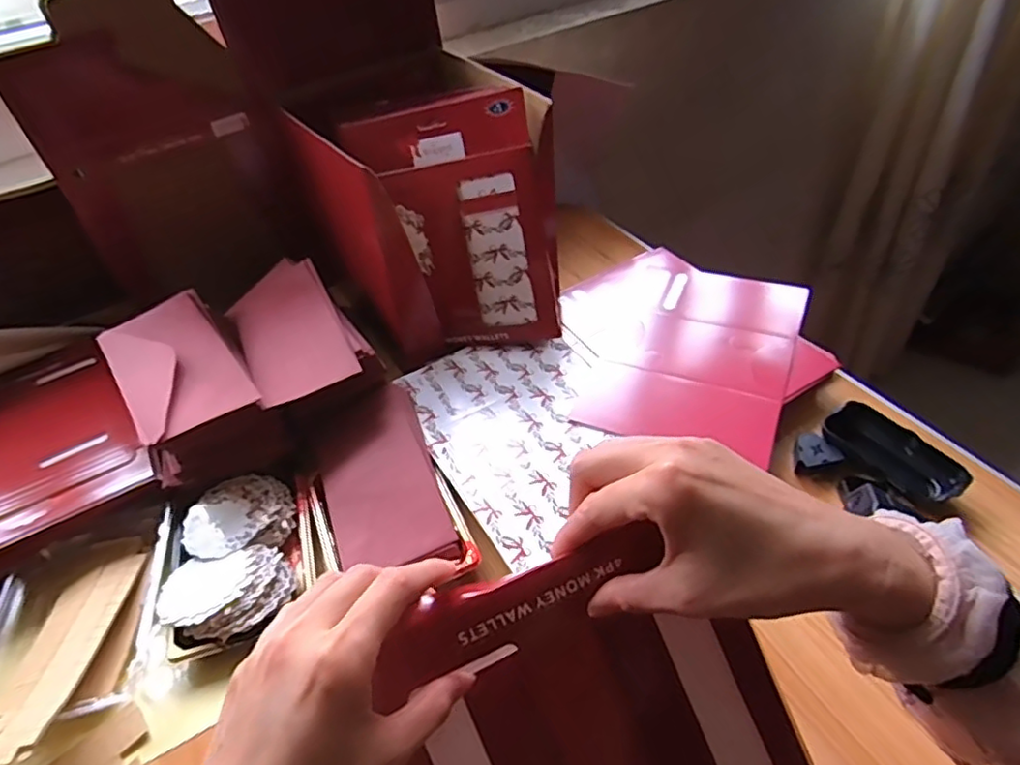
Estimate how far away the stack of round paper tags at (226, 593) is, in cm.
49.1
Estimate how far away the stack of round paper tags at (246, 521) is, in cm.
54.8
